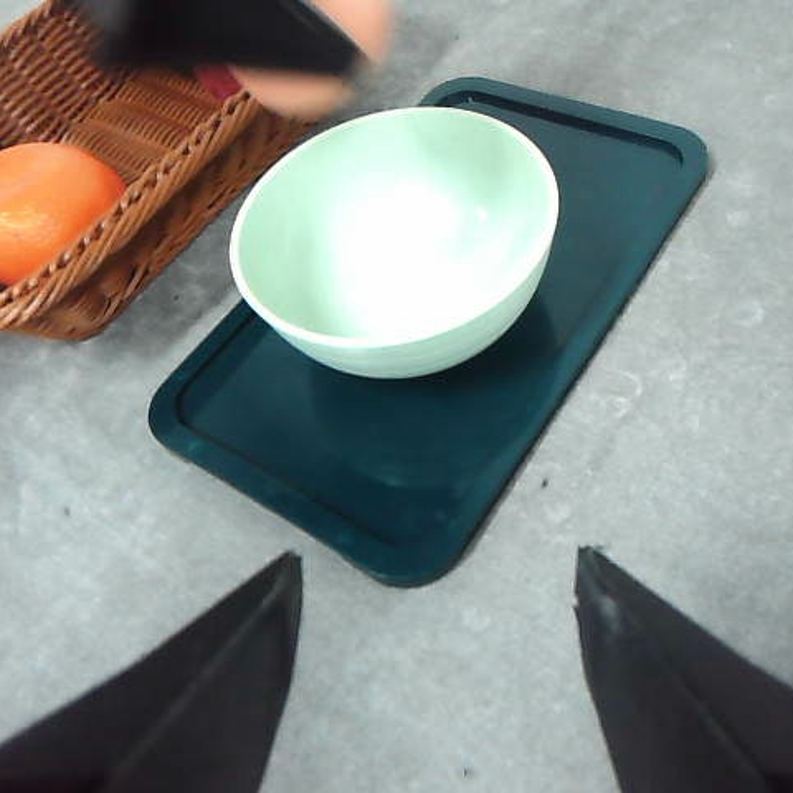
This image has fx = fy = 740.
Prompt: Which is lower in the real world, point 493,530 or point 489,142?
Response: Point 493,530

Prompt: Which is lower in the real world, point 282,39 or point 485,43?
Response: Point 485,43

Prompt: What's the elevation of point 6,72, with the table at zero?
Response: 5.2cm

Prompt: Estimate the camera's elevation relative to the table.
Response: 27.0cm

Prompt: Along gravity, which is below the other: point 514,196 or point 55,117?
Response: Point 55,117

